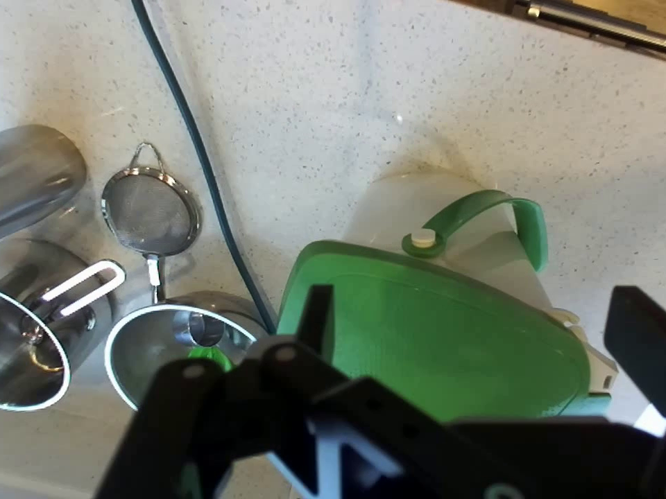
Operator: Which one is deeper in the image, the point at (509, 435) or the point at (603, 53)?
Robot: the point at (603, 53)
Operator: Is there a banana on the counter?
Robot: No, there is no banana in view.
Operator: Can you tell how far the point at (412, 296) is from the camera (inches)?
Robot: 10.3 inches
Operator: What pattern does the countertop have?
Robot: The pale countertop is speckled with small darker flecks.
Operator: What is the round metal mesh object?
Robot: It is a small strainer.
